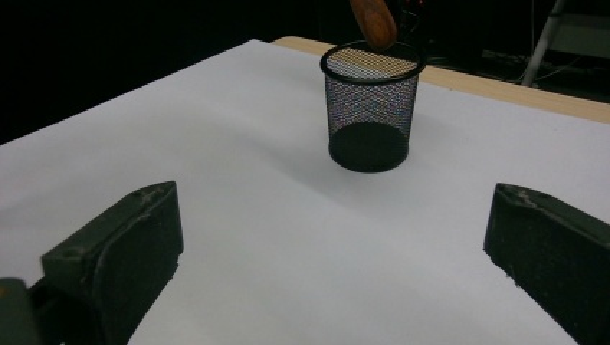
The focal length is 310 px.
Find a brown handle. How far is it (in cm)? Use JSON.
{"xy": [380, 26], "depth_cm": 25.0}
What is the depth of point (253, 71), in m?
0.511
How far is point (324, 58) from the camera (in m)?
0.278
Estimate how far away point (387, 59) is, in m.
0.291
